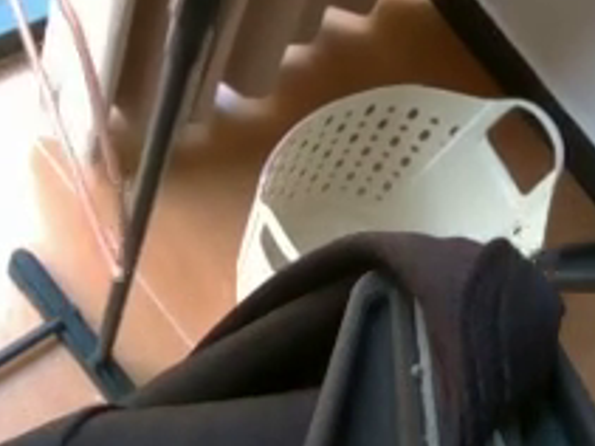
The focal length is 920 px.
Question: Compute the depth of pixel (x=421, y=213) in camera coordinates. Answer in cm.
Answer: Close to 136.3 cm.

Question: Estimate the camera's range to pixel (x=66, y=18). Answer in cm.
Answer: Estimated at 135.1 cm.

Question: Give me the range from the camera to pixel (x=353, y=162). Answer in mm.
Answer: Pixel (x=353, y=162) sits about 1319 mm away.

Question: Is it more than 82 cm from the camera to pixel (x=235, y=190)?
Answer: Yes.

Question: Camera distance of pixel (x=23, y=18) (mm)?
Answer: 1495 mm or so.

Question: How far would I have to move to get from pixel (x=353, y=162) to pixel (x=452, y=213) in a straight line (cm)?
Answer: Best guess: 16.3 cm.

